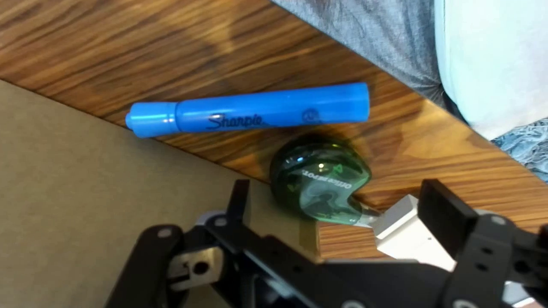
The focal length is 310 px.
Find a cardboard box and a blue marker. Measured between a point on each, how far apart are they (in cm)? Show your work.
Cardboard box: at (85, 179), depth ≈ 14.2 cm
Blue marker: at (265, 109), depth ≈ 14.8 cm
Gap in the image plane ≈ 8.8 cm
Depth gap = 14.8 - 14.2 = 0.6 cm
Total distance = √(gap in the image plane² + depth gap²) = √(8.8² + 0.6²) = 8.8 cm
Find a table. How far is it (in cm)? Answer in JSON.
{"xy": [432, 145], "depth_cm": 17.1}
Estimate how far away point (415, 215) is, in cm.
19.1
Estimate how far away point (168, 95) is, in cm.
16.3
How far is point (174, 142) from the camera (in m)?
0.180
